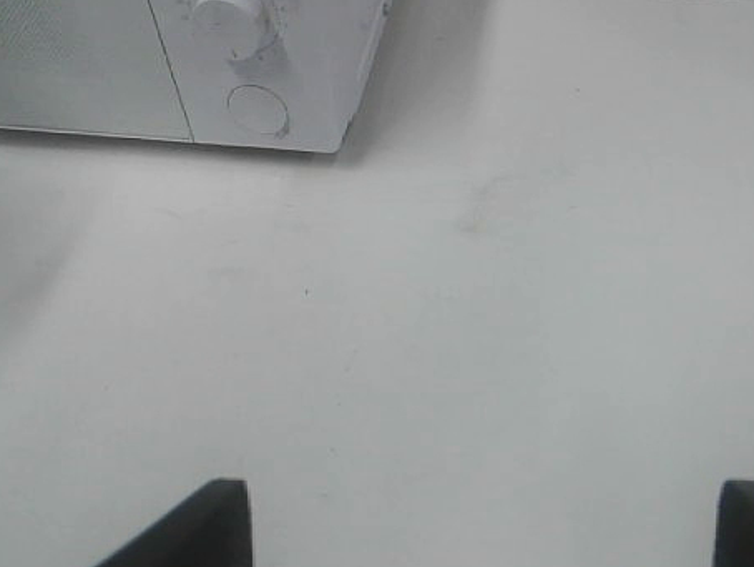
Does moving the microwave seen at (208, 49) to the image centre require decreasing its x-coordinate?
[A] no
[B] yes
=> A
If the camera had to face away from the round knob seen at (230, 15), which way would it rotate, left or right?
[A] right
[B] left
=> A
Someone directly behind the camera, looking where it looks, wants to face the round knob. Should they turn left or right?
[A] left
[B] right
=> A
